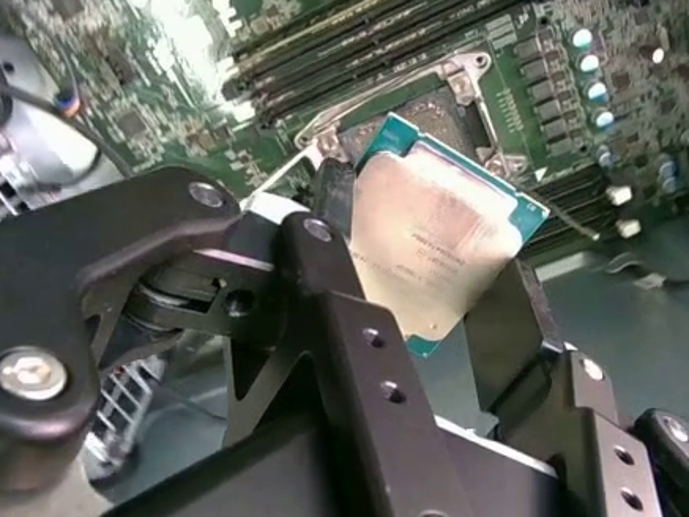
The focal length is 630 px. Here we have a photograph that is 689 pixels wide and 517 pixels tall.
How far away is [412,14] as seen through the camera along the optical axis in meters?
0.284

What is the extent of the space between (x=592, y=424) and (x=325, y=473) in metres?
0.047

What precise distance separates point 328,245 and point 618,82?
0.790 ft

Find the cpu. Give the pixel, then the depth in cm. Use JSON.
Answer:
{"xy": [432, 235], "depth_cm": 14.6}

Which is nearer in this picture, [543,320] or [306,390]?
[306,390]

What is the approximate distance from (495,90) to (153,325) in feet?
0.789

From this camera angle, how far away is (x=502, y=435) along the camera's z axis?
12.2 centimetres

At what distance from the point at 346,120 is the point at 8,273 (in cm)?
25.1

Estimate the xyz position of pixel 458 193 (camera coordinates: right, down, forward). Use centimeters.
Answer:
(2.6, -1.5, 14.1)

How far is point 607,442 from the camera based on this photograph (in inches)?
3.58

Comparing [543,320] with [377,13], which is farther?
[377,13]

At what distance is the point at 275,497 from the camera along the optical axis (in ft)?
0.211

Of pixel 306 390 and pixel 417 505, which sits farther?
pixel 306 390

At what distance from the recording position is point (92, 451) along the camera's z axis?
32.7 centimetres

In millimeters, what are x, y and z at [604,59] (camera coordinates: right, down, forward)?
(121, -93, 288)

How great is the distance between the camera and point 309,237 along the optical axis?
109mm

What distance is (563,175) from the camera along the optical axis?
1.043 ft

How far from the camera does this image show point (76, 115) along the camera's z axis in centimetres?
31.9
